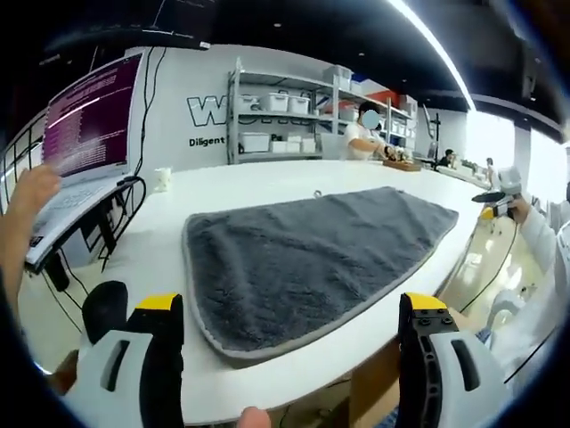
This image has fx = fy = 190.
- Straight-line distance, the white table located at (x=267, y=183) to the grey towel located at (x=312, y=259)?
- 47.4cm
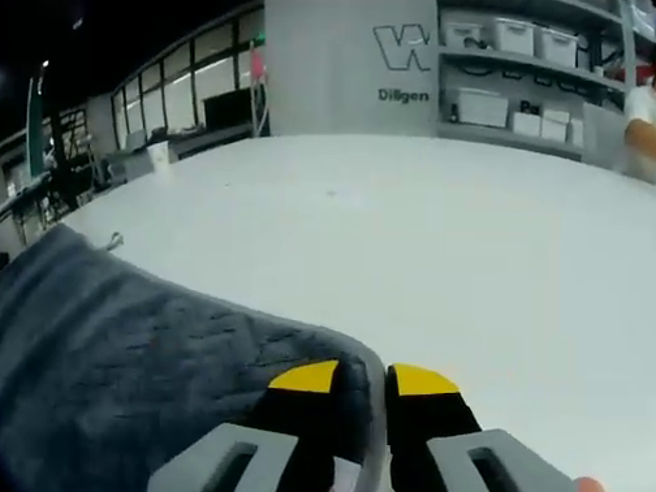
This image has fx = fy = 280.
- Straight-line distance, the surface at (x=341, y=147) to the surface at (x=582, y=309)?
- 63.1cm
